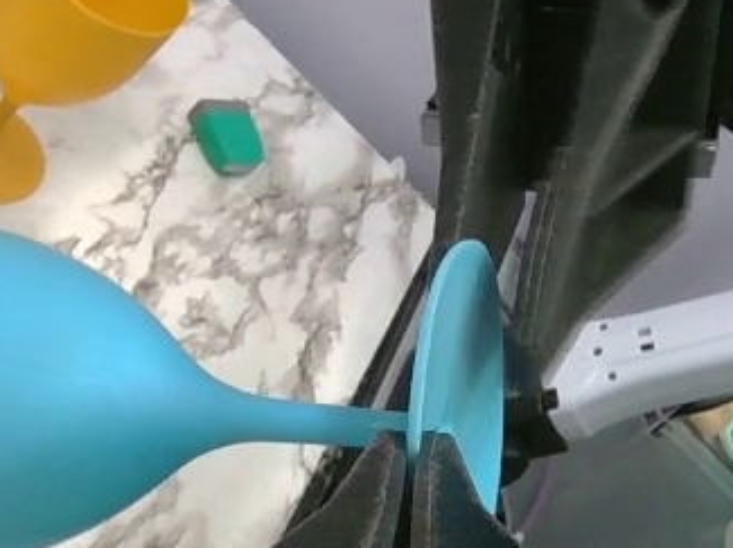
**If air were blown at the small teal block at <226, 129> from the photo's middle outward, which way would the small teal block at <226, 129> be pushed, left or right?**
Left

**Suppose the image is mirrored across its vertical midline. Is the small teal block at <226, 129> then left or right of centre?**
Right

